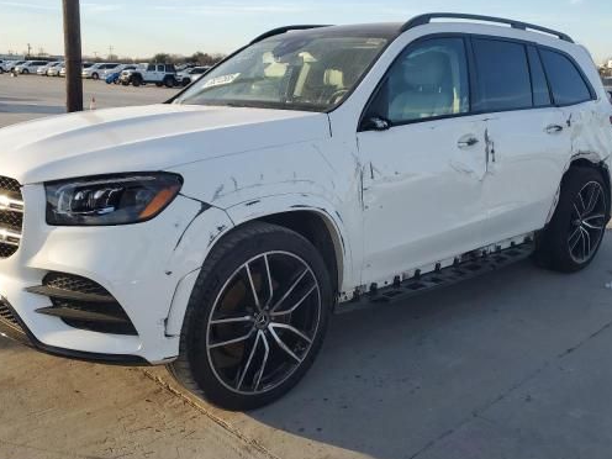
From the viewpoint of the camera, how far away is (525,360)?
3.74 meters

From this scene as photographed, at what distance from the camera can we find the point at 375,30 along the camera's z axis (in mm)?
3922

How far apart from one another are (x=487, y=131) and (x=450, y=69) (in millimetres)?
463

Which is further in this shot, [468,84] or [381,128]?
[468,84]

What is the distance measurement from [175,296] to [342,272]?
1046mm

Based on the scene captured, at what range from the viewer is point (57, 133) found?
9.79 ft

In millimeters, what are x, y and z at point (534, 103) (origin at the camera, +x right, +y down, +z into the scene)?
(1669, -923, 4754)

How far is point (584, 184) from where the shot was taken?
515 cm

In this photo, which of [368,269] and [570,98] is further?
[570,98]

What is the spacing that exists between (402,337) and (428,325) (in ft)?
0.96

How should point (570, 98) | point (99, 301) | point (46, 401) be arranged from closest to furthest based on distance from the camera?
1. point (99, 301)
2. point (46, 401)
3. point (570, 98)

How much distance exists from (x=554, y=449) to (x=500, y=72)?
2.62m

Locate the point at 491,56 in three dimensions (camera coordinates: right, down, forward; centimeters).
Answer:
(126, -118, 442)

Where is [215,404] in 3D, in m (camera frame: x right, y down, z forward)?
(-0.42, 0.82, 2.99)

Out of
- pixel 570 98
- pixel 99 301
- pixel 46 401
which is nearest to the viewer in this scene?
pixel 99 301

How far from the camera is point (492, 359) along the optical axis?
12.3ft

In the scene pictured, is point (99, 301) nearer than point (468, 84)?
Yes

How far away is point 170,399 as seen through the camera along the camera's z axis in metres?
3.20

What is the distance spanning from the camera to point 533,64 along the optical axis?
4873 mm

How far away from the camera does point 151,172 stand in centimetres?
261

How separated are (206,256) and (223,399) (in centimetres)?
72

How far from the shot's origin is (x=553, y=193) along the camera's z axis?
494cm

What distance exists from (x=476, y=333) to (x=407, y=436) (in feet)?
4.46
